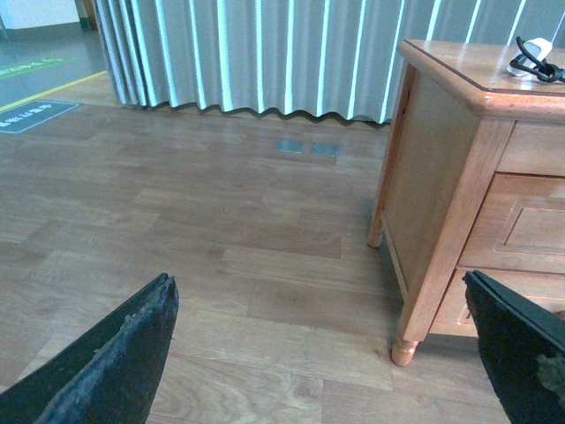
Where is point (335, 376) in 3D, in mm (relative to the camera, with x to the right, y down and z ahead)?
(100, 297, 652)

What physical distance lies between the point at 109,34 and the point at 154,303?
6.879 ft

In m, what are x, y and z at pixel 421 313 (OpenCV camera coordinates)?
(0.231, 0.159, 0.581)

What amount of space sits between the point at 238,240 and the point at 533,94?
2.532ft

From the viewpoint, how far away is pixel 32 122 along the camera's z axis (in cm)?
182.5

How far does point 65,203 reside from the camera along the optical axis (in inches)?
44.94

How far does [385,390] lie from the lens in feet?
2.068

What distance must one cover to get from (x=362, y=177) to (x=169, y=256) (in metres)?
0.805

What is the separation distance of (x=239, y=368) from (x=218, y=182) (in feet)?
2.593

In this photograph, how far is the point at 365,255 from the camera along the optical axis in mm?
967

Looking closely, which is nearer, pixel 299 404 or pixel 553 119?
pixel 553 119

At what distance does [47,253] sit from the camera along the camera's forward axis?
927 millimetres

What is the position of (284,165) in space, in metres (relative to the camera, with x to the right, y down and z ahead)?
(0.010, -0.213, 1.462)

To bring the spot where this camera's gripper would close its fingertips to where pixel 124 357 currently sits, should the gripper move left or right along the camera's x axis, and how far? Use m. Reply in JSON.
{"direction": "left", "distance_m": 0.043}

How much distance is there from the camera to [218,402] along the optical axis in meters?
0.605

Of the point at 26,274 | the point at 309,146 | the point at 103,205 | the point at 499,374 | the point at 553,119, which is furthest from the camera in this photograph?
the point at 309,146

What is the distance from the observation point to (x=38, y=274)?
86.2cm

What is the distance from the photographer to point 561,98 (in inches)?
14.37

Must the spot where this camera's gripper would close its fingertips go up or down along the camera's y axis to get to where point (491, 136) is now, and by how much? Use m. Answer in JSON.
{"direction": "up", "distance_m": 0.111}

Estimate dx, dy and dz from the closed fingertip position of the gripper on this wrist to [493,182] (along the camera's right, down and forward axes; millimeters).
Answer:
(254, -62, 337)

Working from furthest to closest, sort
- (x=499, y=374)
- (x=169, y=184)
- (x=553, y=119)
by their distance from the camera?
(x=169, y=184)
(x=553, y=119)
(x=499, y=374)

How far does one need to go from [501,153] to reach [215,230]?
0.791 m

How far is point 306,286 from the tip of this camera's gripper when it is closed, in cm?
77.0

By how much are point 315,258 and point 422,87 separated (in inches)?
19.62

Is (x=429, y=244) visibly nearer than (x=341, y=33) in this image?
Yes

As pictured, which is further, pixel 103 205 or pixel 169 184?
pixel 169 184

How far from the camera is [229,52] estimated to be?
178.9 cm
